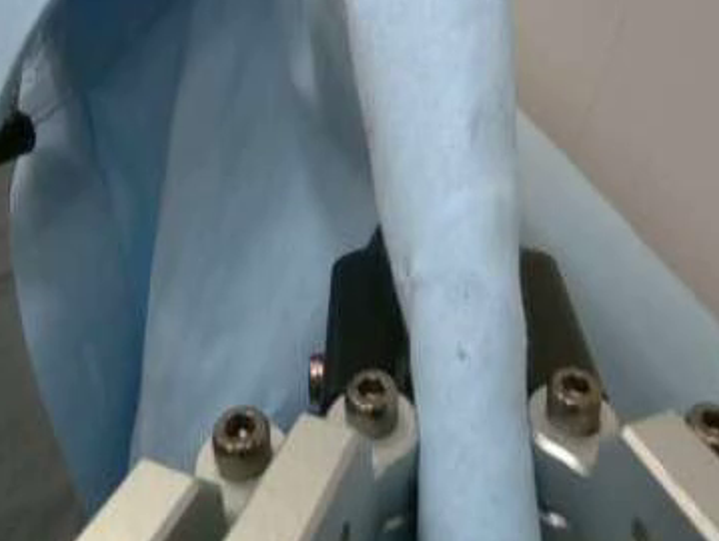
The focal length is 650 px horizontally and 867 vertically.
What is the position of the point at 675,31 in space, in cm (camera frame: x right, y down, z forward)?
(31.9, -18.1, 64.5)

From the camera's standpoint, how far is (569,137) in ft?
2.55

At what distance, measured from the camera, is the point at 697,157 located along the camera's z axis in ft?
2.15

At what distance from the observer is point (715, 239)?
0.66 m

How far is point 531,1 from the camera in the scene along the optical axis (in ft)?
2.54

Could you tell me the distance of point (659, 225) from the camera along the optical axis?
702 millimetres

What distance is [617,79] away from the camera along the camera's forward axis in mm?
709

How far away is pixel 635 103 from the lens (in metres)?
0.70

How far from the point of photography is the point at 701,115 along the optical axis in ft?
2.11

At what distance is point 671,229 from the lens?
27.25 inches
